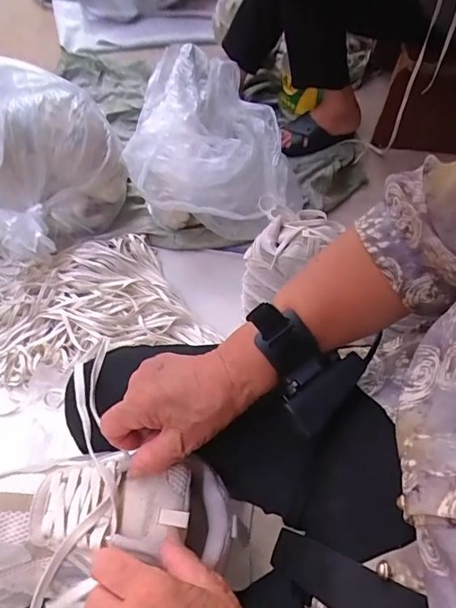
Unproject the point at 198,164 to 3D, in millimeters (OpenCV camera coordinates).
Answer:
(-61, -286, 936)

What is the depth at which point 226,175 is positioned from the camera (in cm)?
92.6

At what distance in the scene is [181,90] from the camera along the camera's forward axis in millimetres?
1074

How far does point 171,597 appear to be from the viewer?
0.826ft

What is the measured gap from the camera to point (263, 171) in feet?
3.445

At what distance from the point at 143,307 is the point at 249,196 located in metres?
0.348

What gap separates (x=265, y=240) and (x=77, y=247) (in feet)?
1.645

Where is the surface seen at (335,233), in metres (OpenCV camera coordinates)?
(0.162, -0.107, 0.688)

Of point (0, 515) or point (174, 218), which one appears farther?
point (174, 218)

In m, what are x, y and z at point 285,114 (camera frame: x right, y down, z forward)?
(0.176, -0.584, 1.404)

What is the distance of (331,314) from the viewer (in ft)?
1.050

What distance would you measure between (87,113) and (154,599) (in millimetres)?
938

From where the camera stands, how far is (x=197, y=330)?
35.56 inches

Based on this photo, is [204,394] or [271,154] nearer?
[204,394]

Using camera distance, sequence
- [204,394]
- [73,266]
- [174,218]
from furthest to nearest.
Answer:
[174,218], [73,266], [204,394]

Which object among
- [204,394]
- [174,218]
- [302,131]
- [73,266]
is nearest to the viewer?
[204,394]

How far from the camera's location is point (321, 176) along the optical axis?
110.4 cm

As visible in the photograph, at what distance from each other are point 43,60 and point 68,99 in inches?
36.15

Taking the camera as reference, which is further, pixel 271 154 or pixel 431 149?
pixel 431 149

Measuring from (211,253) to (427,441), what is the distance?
861 mm

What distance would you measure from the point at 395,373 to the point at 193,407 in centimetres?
15.7

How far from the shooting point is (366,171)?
3.987 ft

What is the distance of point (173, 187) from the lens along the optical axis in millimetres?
959
